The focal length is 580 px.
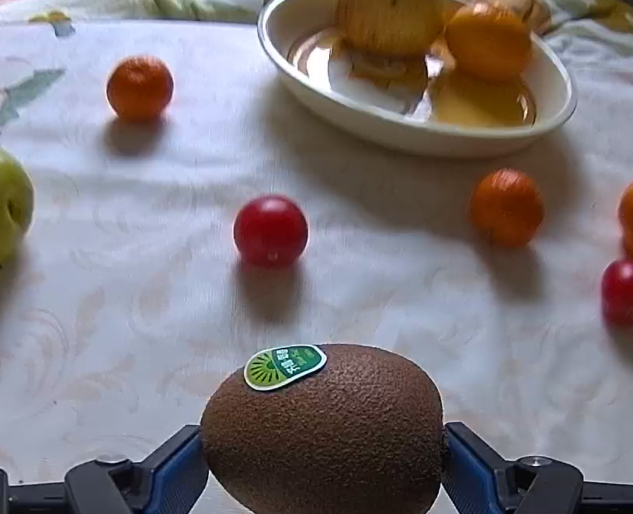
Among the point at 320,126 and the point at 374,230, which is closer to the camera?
the point at 374,230

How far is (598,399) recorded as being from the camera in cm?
21.8

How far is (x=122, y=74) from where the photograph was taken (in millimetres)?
287

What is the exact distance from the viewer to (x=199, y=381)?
206mm

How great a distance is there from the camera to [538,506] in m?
0.081

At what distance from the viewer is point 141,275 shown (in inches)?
9.29

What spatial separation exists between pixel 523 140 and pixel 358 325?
0.139 meters

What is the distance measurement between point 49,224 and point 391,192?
166 millimetres

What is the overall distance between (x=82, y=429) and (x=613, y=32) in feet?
3.703

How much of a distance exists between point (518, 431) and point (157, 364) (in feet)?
0.458

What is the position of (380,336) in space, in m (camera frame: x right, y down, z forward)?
(0.026, 0.032, 0.229)

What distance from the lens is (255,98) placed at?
0.332m

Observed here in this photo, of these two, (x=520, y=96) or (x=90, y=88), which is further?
(x=520, y=96)

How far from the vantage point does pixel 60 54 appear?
1.162 feet

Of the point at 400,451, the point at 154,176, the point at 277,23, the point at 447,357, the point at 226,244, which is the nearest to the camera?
the point at 400,451

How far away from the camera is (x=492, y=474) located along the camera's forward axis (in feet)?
0.333

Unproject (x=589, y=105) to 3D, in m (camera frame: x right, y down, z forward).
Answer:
(0.200, -0.115, 0.385)

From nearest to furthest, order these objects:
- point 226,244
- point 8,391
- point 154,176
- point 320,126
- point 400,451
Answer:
point 400,451
point 8,391
point 226,244
point 154,176
point 320,126

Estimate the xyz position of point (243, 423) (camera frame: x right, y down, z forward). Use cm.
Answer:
(-1.6, 3.7, 12.4)

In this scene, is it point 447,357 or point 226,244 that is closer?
point 447,357

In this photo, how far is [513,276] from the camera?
0.258 meters

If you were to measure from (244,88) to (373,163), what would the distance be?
9.7 cm

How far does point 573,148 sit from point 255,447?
0.993 feet
